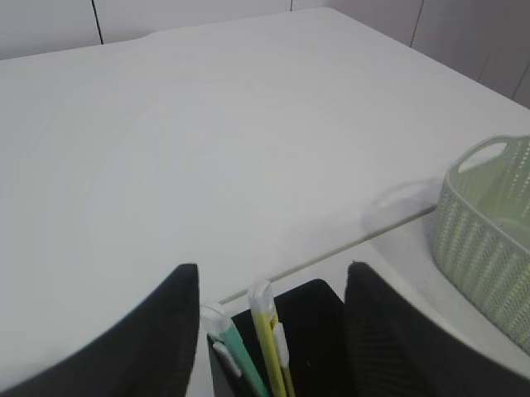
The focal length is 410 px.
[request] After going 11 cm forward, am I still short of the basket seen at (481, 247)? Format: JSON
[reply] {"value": true}
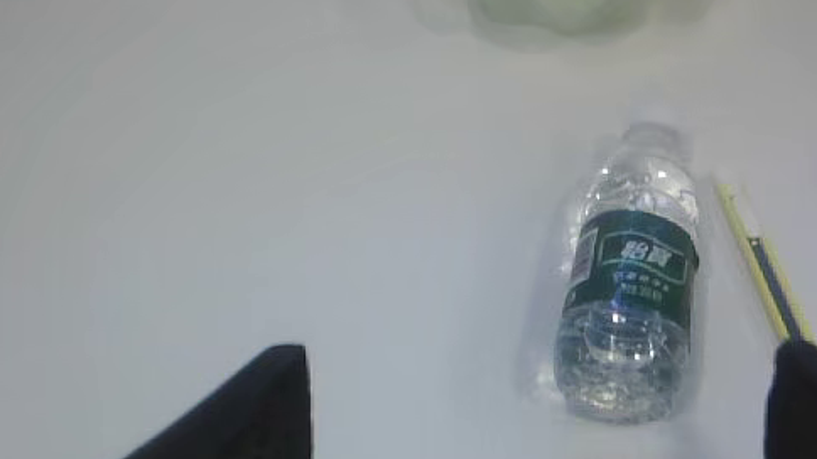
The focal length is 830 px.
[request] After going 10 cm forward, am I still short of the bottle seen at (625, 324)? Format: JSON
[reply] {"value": true}
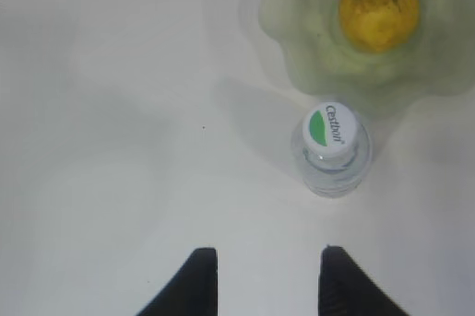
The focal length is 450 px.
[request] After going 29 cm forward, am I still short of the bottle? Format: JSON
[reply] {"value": false}
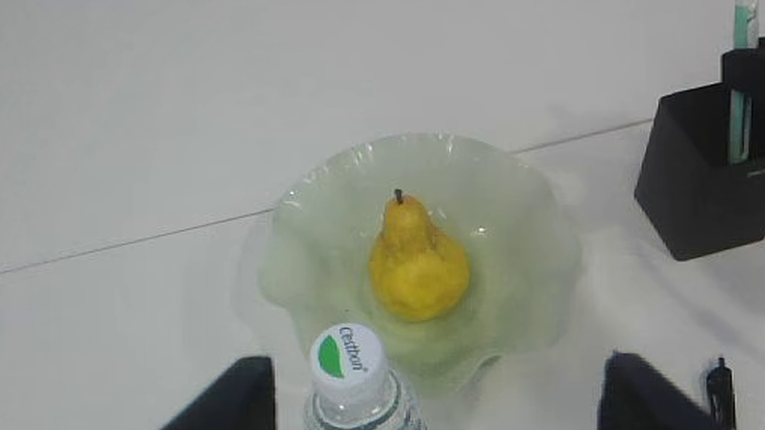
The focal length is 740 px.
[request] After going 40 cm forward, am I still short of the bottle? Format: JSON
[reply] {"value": false}
